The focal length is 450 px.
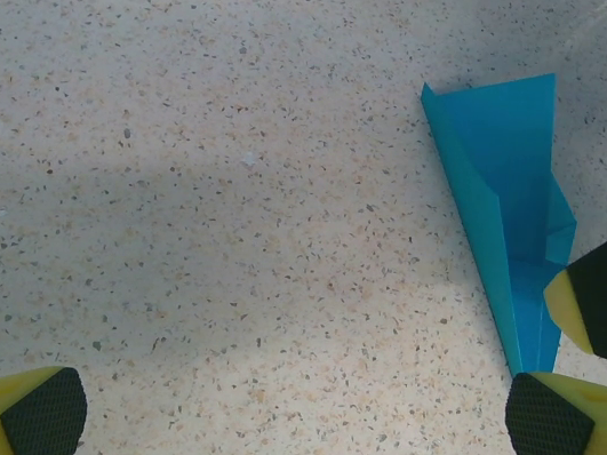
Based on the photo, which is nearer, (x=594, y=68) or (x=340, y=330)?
(x=340, y=330)

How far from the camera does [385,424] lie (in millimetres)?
222

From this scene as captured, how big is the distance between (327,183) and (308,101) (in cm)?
5.2

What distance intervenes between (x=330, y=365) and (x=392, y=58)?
0.645ft

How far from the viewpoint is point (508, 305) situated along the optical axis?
0.241 meters

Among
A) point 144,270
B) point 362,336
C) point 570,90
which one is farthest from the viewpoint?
point 570,90

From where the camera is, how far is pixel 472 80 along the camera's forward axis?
30.7 centimetres

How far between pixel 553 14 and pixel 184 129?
308 mm

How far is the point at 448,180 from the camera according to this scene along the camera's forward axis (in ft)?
0.901

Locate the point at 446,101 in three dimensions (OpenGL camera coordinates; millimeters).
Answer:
(92, 81, -288)

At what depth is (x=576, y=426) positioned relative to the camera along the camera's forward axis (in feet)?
0.238

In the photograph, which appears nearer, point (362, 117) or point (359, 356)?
point (359, 356)

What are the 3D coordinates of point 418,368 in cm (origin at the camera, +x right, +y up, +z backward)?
(6.1, -7.4, -23.5)

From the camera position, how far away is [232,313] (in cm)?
21.5

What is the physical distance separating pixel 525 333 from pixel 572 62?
0.732 ft

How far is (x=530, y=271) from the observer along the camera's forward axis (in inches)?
10.68

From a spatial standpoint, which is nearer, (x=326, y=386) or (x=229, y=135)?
(x=326, y=386)

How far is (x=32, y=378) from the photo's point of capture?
0.080 m

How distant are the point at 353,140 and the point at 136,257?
0.139 m

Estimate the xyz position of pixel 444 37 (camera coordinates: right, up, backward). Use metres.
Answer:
(0.098, 0.132, -0.311)

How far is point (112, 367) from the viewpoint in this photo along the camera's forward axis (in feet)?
0.633

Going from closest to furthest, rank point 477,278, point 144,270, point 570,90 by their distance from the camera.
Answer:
point 144,270 → point 477,278 → point 570,90

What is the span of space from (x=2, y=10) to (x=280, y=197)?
174 millimetres
